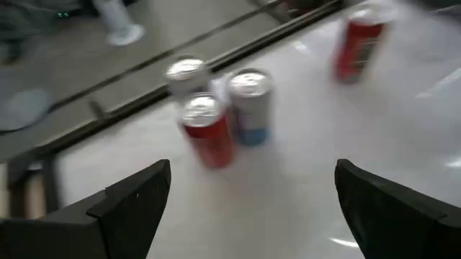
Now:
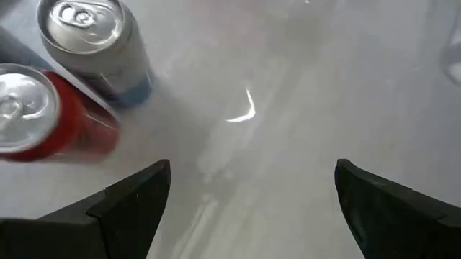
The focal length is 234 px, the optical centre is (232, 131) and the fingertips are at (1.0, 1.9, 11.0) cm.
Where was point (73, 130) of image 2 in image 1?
[217, 131]
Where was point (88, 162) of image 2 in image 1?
[208, 166]
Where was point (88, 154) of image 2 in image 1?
[213, 156]
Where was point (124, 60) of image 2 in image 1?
[260, 106]
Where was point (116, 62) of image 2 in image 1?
[255, 106]
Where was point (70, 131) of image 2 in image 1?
[216, 131]
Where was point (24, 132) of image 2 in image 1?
[201, 121]
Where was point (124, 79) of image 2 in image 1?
[254, 119]
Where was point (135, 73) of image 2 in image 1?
[262, 119]
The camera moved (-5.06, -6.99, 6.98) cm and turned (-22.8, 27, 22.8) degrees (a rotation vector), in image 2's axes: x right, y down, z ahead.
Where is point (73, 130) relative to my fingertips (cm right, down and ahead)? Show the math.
Match in image 1: (217, 131)
Lens distortion: small
With the camera's turn undone = (217, 131) rotated by (22.8, -27, -22.8) degrees = (68, 59)
Disparity in y = 59 − 130 = -71 px
Pixels from centre = 59 − 131 = -72 px
Depth = (focal length × move down − pixels from centre × move ahead) ÷ disparity = (234 × (-6.99) − (-72) × 6.98) ÷ (-71) = (-1635.66 − (-502.56)) ÷ (-71) = -1133.1 ÷ (-71) = 16.0 cm
Right of the camera = (x − centre x) × depth ÷ focal length = (73 − 232) × 16.0 ÷ 234 = -10.9 cm
Down from the camera = (y − centre y) × depth ÷ focal length = (130 − 131) × 16.0 ÷ 234 = -0.1 cm
Offset = (right, down, depth) − fingertips = (-10.9, -0.1, 16.0) − (1.0, 1.9, 11.0) = (-11.9, -2.0, 5.0) cm
Between the fingers? no
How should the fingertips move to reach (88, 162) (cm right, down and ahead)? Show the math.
Match in image 1: (208, 166)
Lens distortion: small
With the camera's turn undone = (208, 166) rotated by (22.8, -27, -22.8) degrees = (81, 103)
Disparity in y = 103 − 162 = -59 px
Pixels from centre = 103 − 131 = -28 px
Depth = (focal length × move down − pixels from centre × move ahead) ÷ disparity = (234 × (-6.99) − (-28) × 6.98) ÷ (-59) = (-1635.66 − (-195.44)) ÷ (-59) = -1440.22 ÷ (-59) = 24.4 cm
Right of the camera = (x − centre x) × depth ÷ focal length = (88 − 232) × 24.4 ÷ 234 = -15.0 cm
Down from the camera = (y − centre y) × depth ÷ focal length = (162 − 131) × 24.4 ÷ 234 = 3.2 cm
Offset = (right, down, depth) − fingertips = (-15.0, 3.2, 24.4) − (1.0, 1.9, 11.0) = (-16.0, 1.3, 13.4) cm
Between the fingers? no
